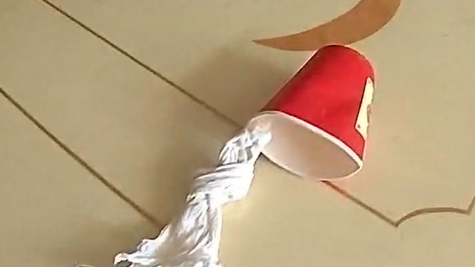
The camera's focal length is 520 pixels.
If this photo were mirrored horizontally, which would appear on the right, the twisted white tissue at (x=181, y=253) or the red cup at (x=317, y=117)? the twisted white tissue
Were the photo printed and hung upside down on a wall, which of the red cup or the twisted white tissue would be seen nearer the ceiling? the twisted white tissue
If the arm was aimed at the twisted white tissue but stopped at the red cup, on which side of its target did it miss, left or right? right
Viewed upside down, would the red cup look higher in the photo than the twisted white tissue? no
